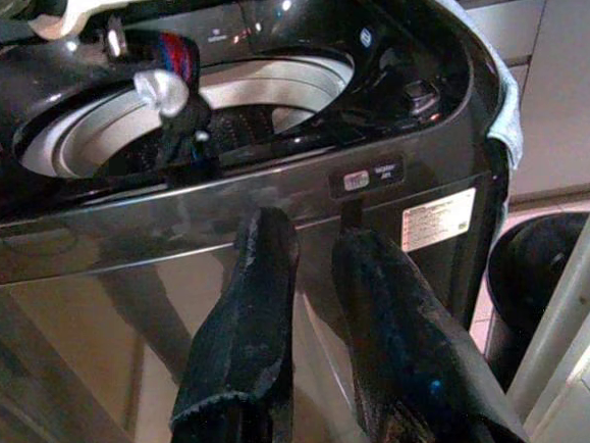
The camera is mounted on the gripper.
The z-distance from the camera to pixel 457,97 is 31.4 centimeters.
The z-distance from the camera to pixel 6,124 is 53.3 centimeters.
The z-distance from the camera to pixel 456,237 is 38.8 centimeters.
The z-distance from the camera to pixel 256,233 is 9.1 centimeters.
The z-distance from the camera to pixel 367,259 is 8.0 centimeters.
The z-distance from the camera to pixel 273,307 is 6.7 centimeters.
